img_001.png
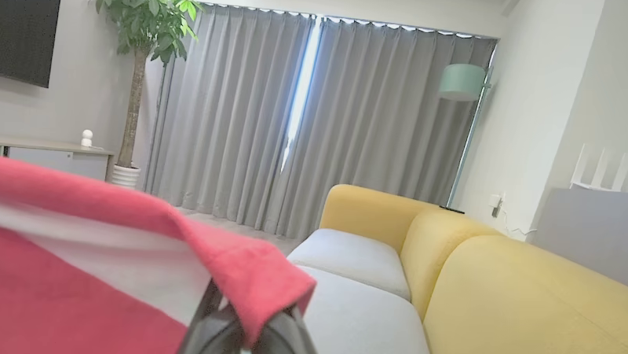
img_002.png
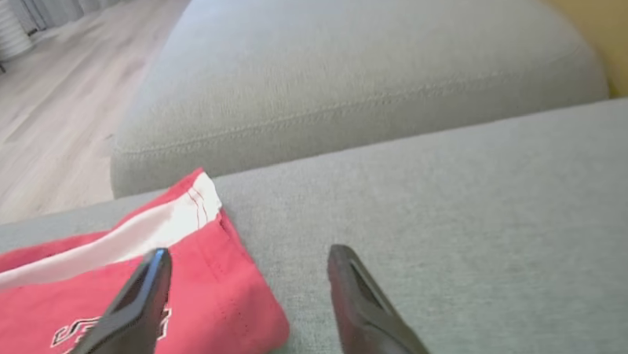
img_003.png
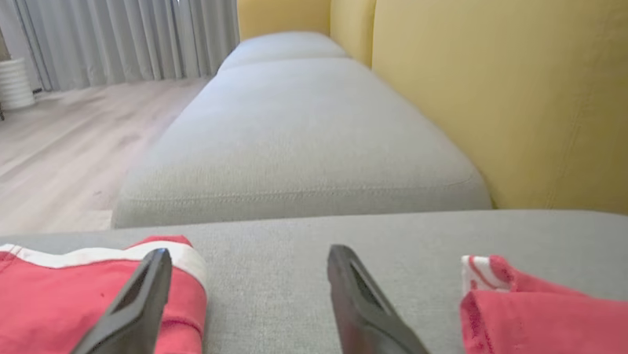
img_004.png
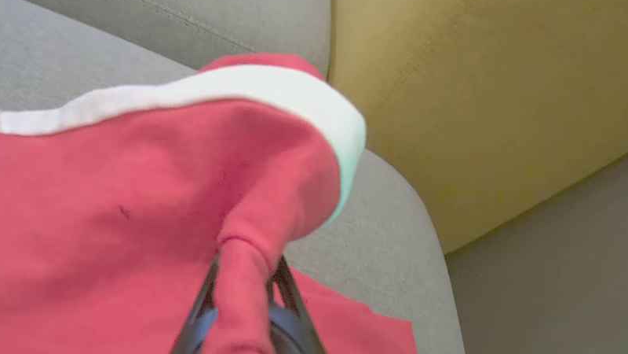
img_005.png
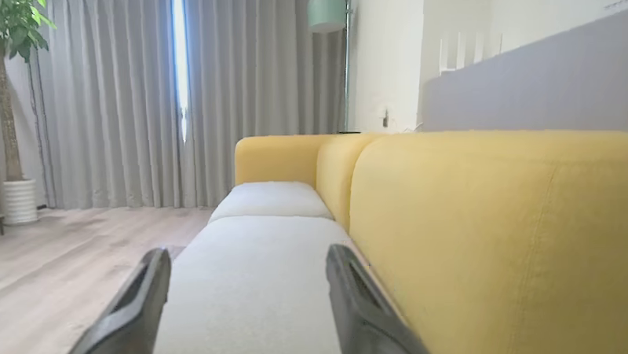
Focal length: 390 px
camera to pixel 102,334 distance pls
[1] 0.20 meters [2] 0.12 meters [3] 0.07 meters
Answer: 3
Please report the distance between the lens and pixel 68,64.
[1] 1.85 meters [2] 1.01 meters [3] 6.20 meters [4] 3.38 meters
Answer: 4
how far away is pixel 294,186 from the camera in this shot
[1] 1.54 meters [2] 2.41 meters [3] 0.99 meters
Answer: 2
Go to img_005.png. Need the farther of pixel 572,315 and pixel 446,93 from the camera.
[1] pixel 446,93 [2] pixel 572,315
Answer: 1
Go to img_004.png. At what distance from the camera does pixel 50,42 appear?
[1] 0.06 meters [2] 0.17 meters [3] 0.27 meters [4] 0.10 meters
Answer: 3
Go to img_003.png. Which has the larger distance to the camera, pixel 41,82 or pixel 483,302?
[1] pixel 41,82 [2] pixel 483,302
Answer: 1
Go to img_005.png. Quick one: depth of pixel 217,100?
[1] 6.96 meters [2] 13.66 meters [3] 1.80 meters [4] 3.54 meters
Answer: 4
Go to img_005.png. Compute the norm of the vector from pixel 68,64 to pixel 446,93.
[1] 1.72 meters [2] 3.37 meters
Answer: 2
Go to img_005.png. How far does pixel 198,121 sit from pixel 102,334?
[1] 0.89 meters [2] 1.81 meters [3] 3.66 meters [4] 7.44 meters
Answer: 3
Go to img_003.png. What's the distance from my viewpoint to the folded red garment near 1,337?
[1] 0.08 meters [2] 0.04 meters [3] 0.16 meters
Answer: 3
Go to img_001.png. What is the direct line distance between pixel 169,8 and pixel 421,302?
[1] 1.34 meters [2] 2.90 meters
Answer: 2
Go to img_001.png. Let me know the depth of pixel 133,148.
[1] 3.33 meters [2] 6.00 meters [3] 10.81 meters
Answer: 1
